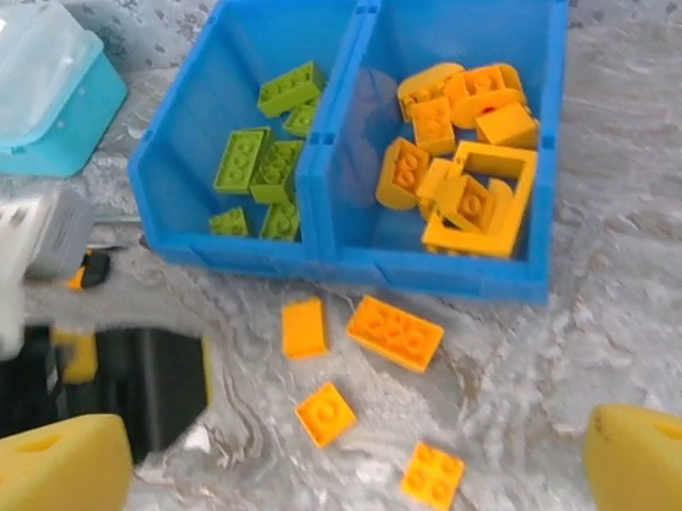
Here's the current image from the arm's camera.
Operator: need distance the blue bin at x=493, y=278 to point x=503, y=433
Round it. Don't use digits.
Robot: ten centimetres
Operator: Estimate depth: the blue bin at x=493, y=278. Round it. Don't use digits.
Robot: thirty-six centimetres
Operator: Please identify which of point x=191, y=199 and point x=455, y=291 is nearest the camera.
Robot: point x=455, y=291
